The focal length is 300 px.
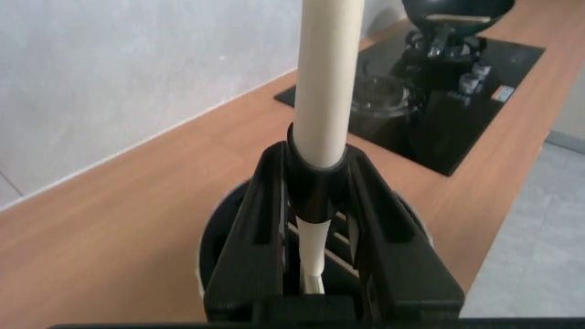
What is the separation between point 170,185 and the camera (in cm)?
48.4

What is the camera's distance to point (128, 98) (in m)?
0.538

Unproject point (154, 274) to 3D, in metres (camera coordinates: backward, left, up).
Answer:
(-0.365, 0.167, -0.131)

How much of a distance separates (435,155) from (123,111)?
0.583 metres

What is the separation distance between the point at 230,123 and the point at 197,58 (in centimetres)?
14.6

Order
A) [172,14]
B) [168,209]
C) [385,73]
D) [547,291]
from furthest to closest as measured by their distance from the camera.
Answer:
1. [547,291]
2. [385,73]
3. [172,14]
4. [168,209]

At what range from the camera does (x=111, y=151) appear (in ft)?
1.840

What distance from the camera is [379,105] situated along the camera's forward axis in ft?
2.220

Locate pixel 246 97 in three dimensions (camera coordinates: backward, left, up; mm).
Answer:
(-730, 107, 176)

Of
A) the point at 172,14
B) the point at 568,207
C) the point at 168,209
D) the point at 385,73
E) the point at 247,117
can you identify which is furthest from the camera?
the point at 568,207

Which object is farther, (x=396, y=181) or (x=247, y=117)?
(x=247, y=117)

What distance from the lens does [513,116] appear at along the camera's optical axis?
635 mm

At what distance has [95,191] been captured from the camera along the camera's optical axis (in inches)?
18.75

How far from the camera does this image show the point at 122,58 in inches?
19.68

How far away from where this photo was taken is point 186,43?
571 mm

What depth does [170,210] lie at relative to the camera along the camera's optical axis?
1.455 feet

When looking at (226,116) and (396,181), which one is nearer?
(396,181)

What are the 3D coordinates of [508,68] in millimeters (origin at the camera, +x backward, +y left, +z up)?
(-789, -592, 273)

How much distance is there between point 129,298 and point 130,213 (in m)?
0.139

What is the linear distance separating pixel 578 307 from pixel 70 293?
163.2 centimetres

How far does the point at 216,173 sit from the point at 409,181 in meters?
0.327

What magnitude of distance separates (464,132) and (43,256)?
0.731 m

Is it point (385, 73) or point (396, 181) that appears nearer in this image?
point (396, 181)
